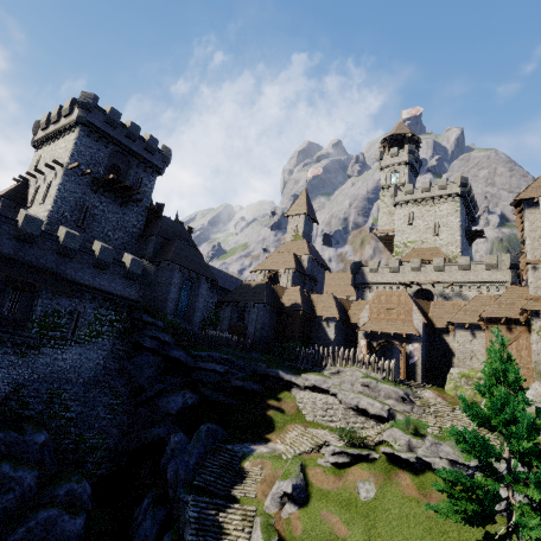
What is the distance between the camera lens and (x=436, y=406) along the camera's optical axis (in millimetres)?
32257

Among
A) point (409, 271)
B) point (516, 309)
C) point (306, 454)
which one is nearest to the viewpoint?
point (306, 454)

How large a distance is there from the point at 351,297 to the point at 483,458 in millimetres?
55148

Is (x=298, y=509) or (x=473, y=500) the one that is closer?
(x=473, y=500)

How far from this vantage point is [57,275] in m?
26.6

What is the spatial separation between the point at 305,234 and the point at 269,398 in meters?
30.0

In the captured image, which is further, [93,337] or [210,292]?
[210,292]

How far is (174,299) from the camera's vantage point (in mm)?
36176

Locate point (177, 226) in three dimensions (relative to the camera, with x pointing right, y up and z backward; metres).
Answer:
(-10.74, 5.20, -42.41)

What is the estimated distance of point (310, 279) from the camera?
172ft

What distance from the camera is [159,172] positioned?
41837 mm

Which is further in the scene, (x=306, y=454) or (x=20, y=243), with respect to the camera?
(x=306, y=454)

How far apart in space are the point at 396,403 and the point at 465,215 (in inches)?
1691

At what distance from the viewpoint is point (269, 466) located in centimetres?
2665

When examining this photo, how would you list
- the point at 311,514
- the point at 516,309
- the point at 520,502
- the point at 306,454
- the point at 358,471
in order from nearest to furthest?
1. the point at 520,502
2. the point at 311,514
3. the point at 358,471
4. the point at 306,454
5. the point at 516,309

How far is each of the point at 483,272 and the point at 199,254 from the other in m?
36.7

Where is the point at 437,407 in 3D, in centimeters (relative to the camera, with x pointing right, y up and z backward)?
(1295, -1063, -3190)

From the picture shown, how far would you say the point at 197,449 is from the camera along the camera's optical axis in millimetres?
28117

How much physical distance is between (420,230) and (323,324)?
28.5 meters

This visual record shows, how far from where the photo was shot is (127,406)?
3124 centimetres

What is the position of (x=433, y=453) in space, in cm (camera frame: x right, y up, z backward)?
(930, -1048, -2361)

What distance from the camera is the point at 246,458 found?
2784 centimetres

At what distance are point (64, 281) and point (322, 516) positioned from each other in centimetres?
2243
